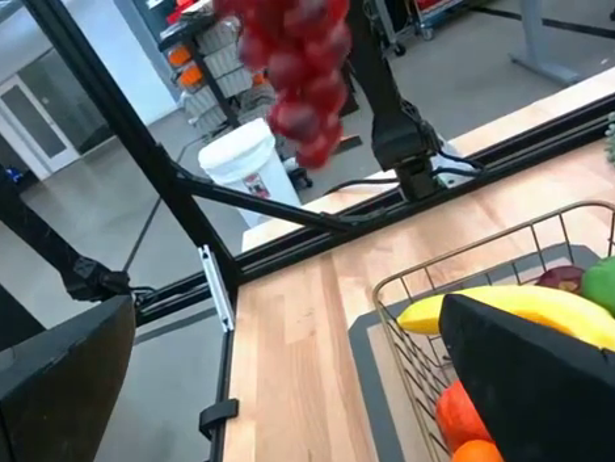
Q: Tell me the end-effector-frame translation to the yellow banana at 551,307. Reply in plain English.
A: Using the gripper's own axes, the move from the fingertips to the yellow banana at 551,307 is 227 mm to the right, 109 mm down and 192 mm forward.
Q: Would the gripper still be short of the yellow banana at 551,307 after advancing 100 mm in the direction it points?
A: yes
